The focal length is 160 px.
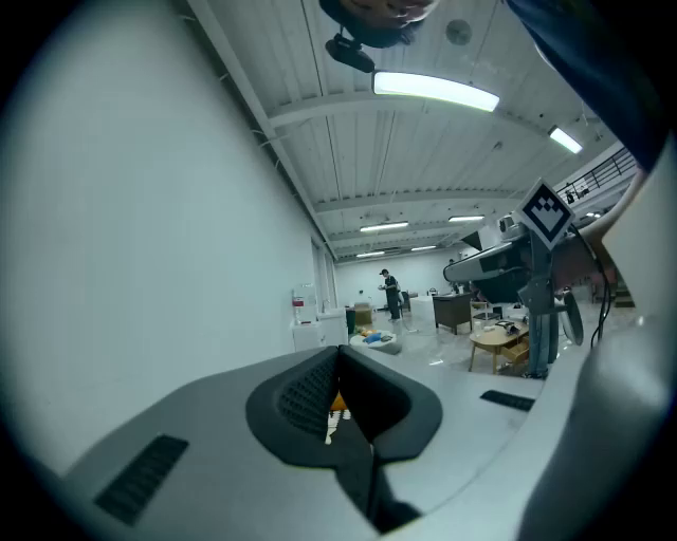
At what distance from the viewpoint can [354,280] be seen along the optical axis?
13.404 feet

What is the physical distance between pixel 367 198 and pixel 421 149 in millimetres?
1271

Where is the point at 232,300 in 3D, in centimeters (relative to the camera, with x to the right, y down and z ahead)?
(-62.4, 19.4, 84.5)

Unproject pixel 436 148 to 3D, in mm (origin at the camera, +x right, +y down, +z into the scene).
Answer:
(1428, -1729, 1761)

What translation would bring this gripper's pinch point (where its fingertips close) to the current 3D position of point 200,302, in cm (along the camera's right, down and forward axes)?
(-66.1, 11.3, 51.0)

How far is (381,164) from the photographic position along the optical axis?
2.090 metres

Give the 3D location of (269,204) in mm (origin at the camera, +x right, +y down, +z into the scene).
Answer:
(-687, -649, 1489)

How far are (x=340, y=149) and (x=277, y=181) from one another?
2.962 feet

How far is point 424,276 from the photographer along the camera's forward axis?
3976mm

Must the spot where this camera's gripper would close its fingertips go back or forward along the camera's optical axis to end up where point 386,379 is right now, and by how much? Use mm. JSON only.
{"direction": "back", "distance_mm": 45}

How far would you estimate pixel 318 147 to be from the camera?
1729mm

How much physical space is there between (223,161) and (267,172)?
704mm

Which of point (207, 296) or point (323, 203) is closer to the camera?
point (207, 296)

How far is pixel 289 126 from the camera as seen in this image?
52.69 inches

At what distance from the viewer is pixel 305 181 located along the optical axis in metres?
2.280

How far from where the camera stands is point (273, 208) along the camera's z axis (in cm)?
157.5

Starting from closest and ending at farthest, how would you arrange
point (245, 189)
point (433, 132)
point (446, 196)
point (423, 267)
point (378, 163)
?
point (245, 189) → point (433, 132) → point (378, 163) → point (446, 196) → point (423, 267)

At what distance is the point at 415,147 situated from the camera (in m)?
1.774

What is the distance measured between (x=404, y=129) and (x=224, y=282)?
242.2cm

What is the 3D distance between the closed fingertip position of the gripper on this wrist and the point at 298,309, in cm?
184.9

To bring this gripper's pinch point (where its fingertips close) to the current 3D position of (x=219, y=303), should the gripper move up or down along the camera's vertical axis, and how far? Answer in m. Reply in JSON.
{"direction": "down", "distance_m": 0.140}

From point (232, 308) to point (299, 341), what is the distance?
1066mm

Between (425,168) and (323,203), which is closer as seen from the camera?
(425,168)

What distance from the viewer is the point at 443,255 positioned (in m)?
4.029

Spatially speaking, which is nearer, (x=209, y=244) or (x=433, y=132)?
(x=209, y=244)

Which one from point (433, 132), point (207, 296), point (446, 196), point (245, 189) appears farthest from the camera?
point (446, 196)

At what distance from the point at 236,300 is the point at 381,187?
2769mm
